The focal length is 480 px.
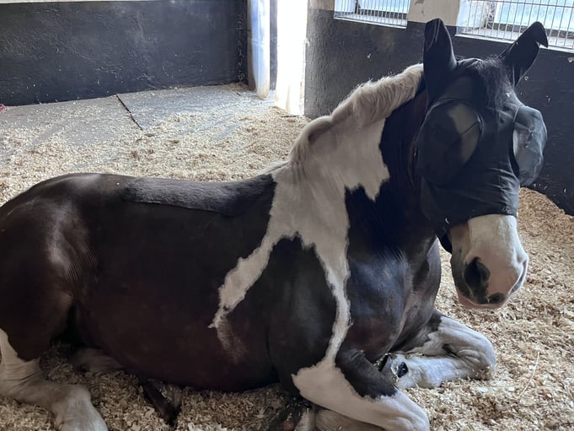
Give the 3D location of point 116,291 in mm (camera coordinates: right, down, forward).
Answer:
(-518, 231, 1468)

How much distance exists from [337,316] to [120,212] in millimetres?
735

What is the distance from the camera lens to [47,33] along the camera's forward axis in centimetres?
611

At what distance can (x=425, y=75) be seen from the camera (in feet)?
3.90

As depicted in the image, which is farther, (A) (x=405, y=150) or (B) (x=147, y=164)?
(B) (x=147, y=164)

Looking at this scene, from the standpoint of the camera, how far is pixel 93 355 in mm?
1697

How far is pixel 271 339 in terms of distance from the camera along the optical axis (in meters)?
1.38

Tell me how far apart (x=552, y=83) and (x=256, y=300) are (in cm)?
240

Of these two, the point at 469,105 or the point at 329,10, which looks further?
the point at 329,10

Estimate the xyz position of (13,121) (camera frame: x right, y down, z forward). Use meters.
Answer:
(-2.99, -1.03, 5.24)

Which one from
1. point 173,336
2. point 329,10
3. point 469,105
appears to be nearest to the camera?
point 469,105

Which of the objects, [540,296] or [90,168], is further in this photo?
[90,168]

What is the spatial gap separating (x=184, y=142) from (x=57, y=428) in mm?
3309

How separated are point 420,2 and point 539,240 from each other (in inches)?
78.3

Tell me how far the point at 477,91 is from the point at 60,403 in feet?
4.84

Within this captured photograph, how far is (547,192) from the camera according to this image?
3039mm

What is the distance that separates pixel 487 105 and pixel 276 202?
644 millimetres

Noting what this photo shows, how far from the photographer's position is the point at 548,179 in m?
2.99

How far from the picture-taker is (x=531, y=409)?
1.52 m

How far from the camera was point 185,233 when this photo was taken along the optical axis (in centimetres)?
145

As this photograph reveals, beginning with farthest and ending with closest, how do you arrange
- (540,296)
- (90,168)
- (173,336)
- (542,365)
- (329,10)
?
(329,10) > (90,168) > (540,296) > (542,365) > (173,336)

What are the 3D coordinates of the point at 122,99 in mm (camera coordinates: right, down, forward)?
(-2175, -1539, 6337)

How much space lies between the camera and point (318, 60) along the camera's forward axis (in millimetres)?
5156
